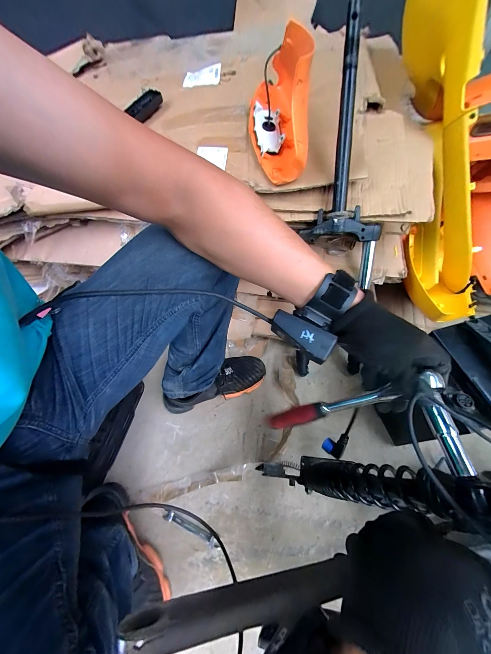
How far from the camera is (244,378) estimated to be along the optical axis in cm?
59.4

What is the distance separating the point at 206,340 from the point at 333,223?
0.346 m

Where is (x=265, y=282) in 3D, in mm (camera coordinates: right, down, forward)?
(22, -48, 258)

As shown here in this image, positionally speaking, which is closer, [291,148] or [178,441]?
[291,148]

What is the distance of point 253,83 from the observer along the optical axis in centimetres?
54.3

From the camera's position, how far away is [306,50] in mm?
390

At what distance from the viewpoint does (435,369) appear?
0.271 m

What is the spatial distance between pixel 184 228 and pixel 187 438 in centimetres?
52.2

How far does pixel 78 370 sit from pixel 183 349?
0.553 ft

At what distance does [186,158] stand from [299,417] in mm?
352

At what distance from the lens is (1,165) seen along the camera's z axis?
7.09 inches

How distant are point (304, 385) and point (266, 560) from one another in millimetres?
366

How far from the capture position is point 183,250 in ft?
0.949

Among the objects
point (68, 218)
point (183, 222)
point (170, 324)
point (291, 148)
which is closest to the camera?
point (183, 222)

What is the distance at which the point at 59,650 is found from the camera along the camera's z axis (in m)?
0.166

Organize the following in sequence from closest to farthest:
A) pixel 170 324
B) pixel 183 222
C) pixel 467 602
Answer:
1. pixel 467 602
2. pixel 183 222
3. pixel 170 324

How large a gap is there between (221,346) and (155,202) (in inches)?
13.28

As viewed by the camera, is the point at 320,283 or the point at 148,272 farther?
the point at 148,272

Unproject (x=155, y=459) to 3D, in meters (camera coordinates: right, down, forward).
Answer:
(-0.217, 0.320, 0.571)

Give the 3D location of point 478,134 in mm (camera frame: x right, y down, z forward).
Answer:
(534, -442, 543)

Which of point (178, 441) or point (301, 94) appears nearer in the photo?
point (301, 94)

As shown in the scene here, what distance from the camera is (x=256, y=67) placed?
53.5cm

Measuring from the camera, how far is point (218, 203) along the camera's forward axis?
8.61 inches
